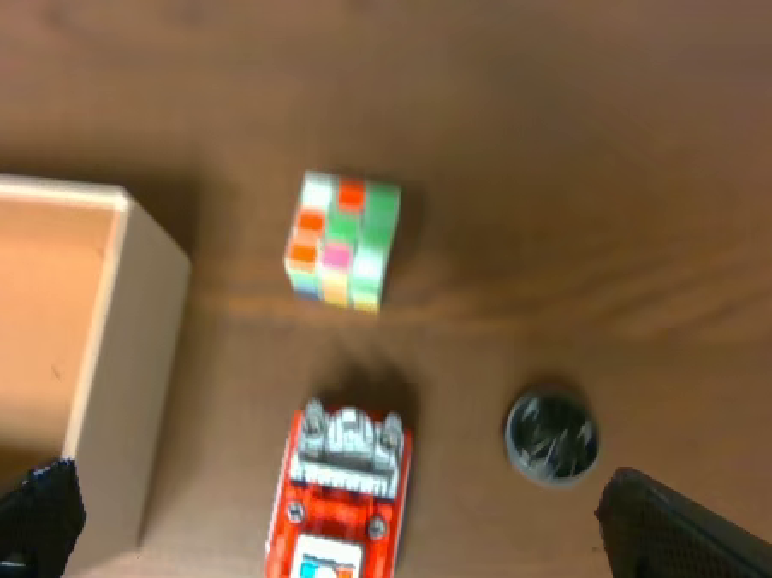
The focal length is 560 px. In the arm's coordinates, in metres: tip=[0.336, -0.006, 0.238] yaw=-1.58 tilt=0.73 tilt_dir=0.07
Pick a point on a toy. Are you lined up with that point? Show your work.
Toy: pixel (336, 520)
Going straight down, the gripper lands at: (359, 487)
Gap right in the image ≈ -0.011 m
Gap up in the image ≈ -0.016 m
Image right, in the arm's axes = (cos(yaw), sin(yaw)) = (cos(-1.58), sin(-1.58)) = (-0.009, -1.000)
Image up, in the arm's axes = (-sin(yaw), cos(yaw)) = (1.000, -0.009)
Move = gap right · image right + gap up · image up = -0.011 · (-0.009, -1.000) + (-0.016) · (1.000, -0.009) = (-0.016, 0.011) m
Target = tip + move = (0.336, -0.006) + (-0.016, 0.011) = (0.320, 0.005) m
Distance to move = √((-0.016)² + 0.011²) = 0.019 m
Lined up (within 0.02 m)? 0.019 < 0.02, so yes
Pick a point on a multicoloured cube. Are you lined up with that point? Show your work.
Multicoloured cube: pixel (348, 211)
Going straight down, the gripper lands at: (359, 487)
Gap right in the image ≈ -0.006 m
Gap up in the image ≈ 0.148 m
Image right, in the arm's axes = (cos(yaw), sin(yaw)) = (cos(-1.58), sin(-1.58)) = (-0.009, -1.000)
Image up, in the arm's axes = (-sin(yaw), cos(yaw)) = (1.000, -0.009)
Move = gap right · image right + gap up · image up = -0.006 · (-0.009, -1.000) + 0.148 · (1.000, -0.009) = (0.148, 0.005) m
Target = tip + move = (0.336, -0.006) + (0.148, 0.005) = (0.484, -0.001) m
Distance to move = √(0.148² + 0.005²) = 0.148 m
Lined up (within 0.02 m)? 0.148 ≥ 0.02, so no
